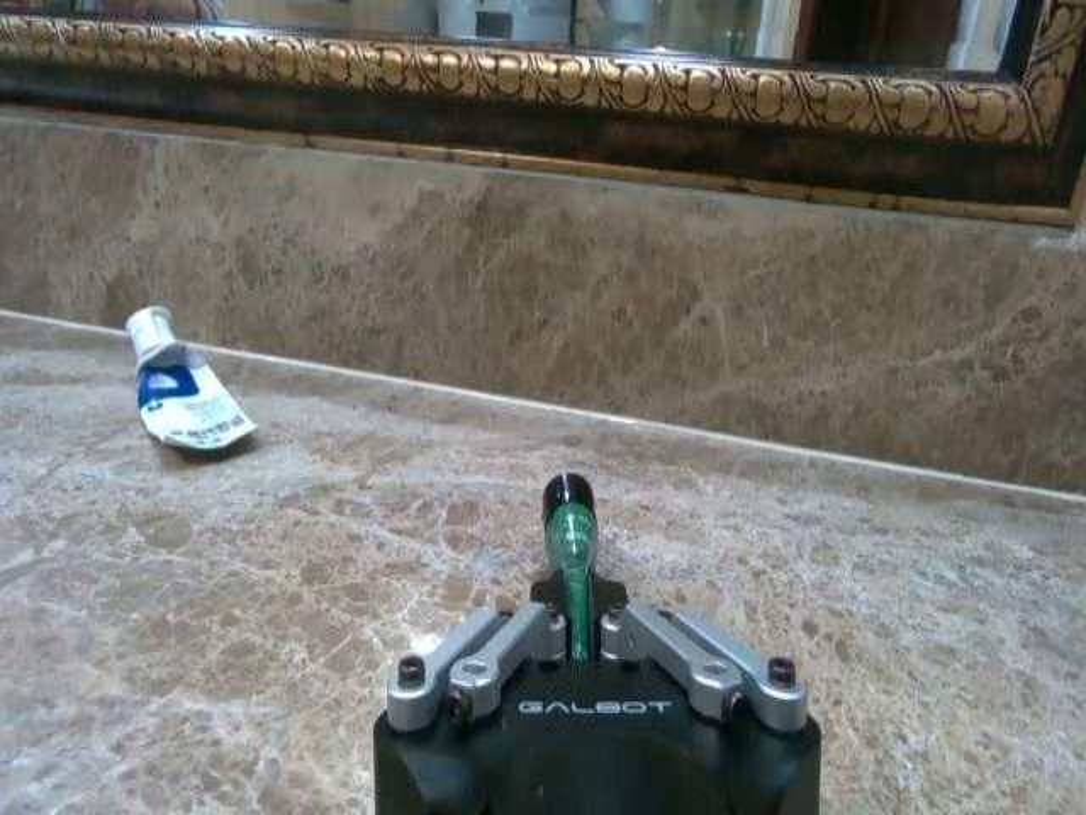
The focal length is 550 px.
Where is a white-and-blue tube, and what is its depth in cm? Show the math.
Pixel: (184, 391)
Opposite edges: (139, 415), (206, 363)
Apparent span = √((206 - 139)² + (415 - 363)²) = 85 px
Real span ≈ 5.8 cm
Depth = focal length · real span / apparent span = 550 · 5.8 / 85 = 37.5 cm
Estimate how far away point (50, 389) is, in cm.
37.2
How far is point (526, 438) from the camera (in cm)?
36.6
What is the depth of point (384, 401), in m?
0.395
